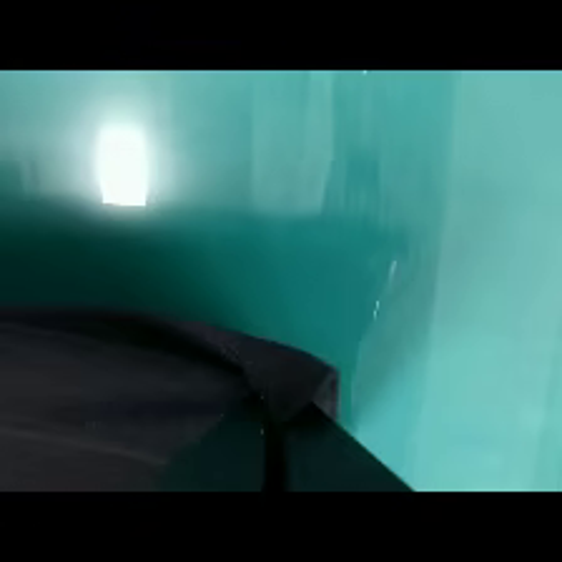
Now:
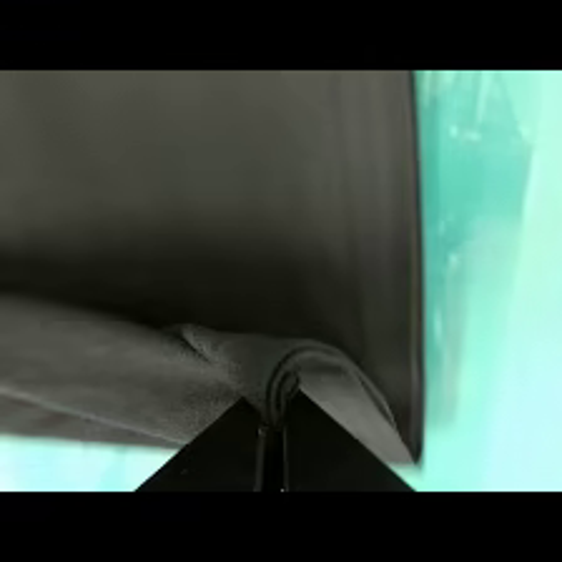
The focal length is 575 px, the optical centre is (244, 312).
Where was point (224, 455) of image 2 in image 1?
on the gripper
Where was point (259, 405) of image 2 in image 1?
on the gripper
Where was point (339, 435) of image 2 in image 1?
on the gripper
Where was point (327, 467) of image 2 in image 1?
on the gripper
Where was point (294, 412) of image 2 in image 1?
on the gripper
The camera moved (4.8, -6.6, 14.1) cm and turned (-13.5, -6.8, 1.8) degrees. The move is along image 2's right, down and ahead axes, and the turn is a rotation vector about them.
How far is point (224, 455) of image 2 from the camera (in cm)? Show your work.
Same point in image 1: it moves with the camera, so can't triangulate
Depth ≈ 11.7 cm
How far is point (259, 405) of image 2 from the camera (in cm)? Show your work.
Same point in image 1: it moves with the camera, so can't triangulate
Depth ≈ 14.6 cm
